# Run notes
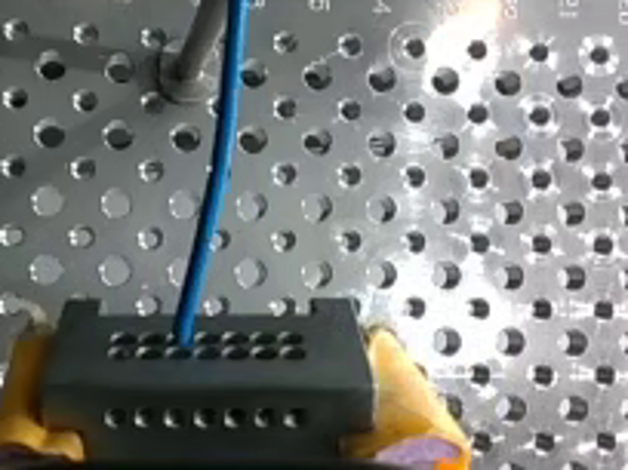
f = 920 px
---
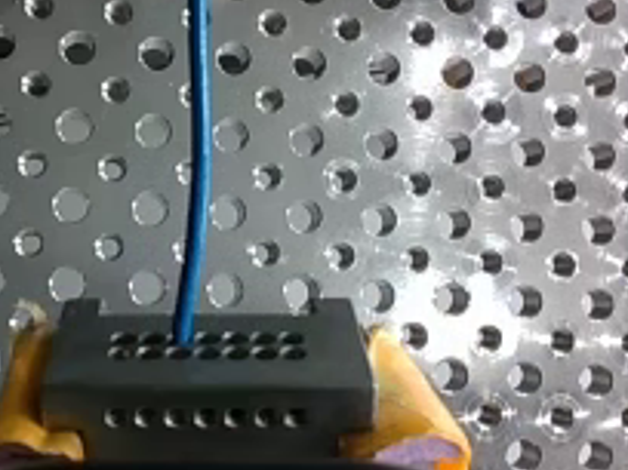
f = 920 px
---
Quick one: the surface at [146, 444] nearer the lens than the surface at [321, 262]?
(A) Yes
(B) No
(A)
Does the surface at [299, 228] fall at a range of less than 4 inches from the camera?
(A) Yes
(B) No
(B)
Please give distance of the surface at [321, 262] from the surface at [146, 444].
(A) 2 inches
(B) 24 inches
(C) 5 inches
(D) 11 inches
(C)
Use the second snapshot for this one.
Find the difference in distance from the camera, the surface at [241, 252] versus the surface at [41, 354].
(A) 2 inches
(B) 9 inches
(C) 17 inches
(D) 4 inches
(D)
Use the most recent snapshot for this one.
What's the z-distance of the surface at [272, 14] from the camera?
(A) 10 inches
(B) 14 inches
(A)
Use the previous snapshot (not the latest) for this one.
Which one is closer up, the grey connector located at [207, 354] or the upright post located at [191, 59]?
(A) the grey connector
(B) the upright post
(A)
